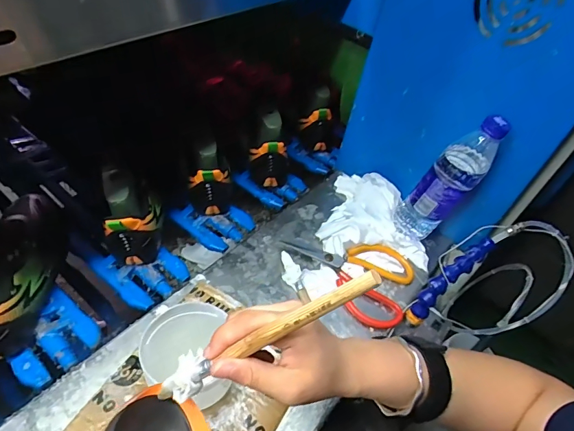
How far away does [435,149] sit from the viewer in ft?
2.025

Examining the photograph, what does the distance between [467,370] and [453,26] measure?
410 millimetres

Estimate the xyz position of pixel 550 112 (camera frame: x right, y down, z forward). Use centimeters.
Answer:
(32.1, -12.5, 48.4)

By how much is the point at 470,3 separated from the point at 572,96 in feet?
0.528

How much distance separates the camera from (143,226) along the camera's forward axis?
532 mm

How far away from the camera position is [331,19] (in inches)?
25.83

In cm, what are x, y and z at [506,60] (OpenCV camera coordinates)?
(27.3, -19.3, 49.5)

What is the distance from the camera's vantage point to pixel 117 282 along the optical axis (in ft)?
1.826

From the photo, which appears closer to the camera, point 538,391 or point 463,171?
point 538,391

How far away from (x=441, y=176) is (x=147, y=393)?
1.510 ft

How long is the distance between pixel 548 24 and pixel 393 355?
399mm

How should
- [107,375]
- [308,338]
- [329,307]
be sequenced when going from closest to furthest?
[329,307]
[308,338]
[107,375]

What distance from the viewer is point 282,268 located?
1.876 feet

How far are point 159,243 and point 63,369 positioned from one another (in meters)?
0.199

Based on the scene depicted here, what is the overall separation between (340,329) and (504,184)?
1.057 ft

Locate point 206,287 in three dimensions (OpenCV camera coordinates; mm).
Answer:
(-105, 93, 519)

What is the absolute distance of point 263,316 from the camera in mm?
263

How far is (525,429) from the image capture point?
1.093 ft

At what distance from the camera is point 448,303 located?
2.361ft

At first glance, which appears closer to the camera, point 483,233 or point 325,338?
point 325,338

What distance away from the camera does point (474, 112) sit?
0.555 meters

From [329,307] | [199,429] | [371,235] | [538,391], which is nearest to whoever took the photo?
[329,307]

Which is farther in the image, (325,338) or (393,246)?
(393,246)
